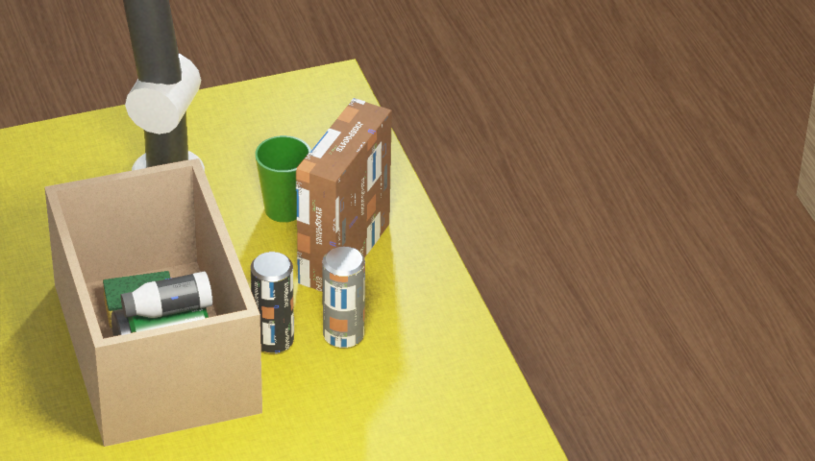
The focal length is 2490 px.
Is the bottle at (168,297) or is pixel (130,80) the farther one from the camera? Tell me briefly.
Comparing pixel (130,80) and the bottle at (168,297), the more distant object is pixel (130,80).
Is pixel (714,254) or is the box at (344,188) the farther one from the camera? Tell me briefly.
Comparing the box at (344,188) and pixel (714,254), the more distant object is pixel (714,254).
Is pixel (464,31) or is pixel (363,201) the farther one from the camera? Tell me briefly.
Comparing pixel (363,201) and pixel (464,31), the more distant object is pixel (464,31).
How distant is the can at (274,301) from the bottle at (168,297) (cm)? Tell me briefly.
The 3D distance between the bottle at (168,297) and the can at (274,301) comes to 13 centimeters.
